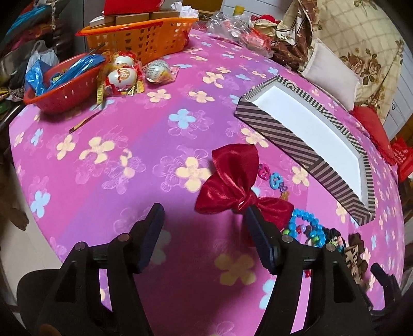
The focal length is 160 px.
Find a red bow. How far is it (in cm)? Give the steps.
Pixel: (235, 189)
Endpoints: (243, 212), (256, 148)
Size in the image = √((256 - 243)² + (212 - 148)²) = 65 px
True size ≈ 6.3 cm
Distance from the camera = focal length · true size / size in the image = 160 · 6.3 / 65 = 15.5 cm
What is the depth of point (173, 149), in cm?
18.6
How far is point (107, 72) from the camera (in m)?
0.19
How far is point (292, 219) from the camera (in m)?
0.15
